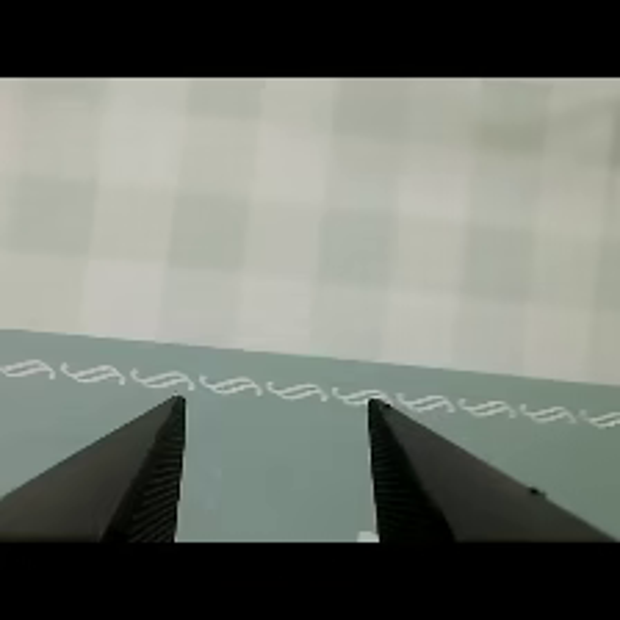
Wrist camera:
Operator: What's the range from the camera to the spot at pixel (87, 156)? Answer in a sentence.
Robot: The estimated depth of the spot at pixel (87, 156) from the camera is 0.342 metres.
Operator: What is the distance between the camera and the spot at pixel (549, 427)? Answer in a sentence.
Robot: The range from the camera to the spot at pixel (549, 427) is 0.365 metres.
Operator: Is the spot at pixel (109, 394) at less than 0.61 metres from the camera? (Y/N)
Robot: Y
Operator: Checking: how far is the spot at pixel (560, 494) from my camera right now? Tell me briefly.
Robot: The spot at pixel (560, 494) sits 0.364 metres from the camera.
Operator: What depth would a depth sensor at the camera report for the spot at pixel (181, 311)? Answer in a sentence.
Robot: The scene depth at the spot at pixel (181, 311) is 0.344 metres.
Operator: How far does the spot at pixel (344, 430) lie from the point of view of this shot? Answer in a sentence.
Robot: The spot at pixel (344, 430) lies at roughly 0.351 metres from the camera.
